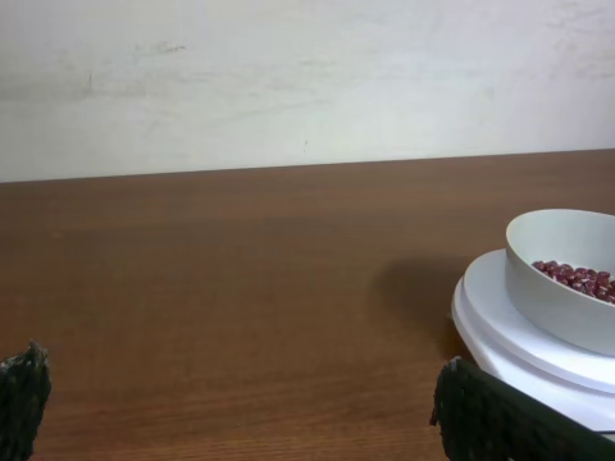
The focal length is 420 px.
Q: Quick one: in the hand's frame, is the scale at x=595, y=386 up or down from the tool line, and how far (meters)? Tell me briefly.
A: Target offset 0.120 m down.
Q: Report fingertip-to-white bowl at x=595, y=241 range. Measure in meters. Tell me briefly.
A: Close to 0.342 m.
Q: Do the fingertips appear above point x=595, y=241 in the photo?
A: No.
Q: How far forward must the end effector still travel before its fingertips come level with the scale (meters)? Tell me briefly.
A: About 0.111 m.
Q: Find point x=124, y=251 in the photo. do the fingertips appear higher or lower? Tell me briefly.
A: In the photo, the fingertips appear lower than point x=124, y=251.
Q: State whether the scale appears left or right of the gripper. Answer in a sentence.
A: Pretty sure it's right.
